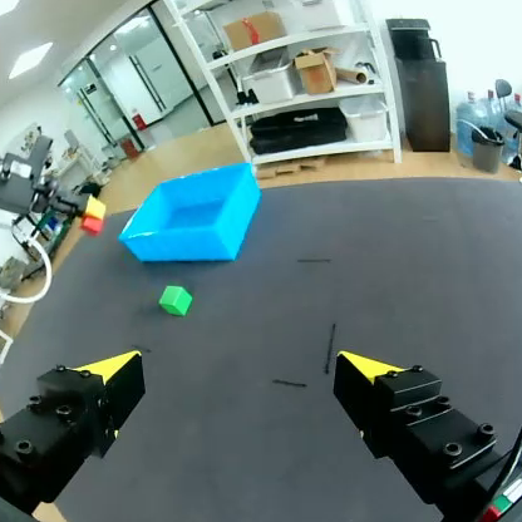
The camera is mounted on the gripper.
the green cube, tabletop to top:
2.7cm
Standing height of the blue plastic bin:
7.2cm
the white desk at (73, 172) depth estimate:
342.7cm
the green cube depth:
35.7cm
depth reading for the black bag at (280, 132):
174.0cm
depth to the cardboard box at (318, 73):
121.1cm
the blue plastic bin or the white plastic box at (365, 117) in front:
the blue plastic bin
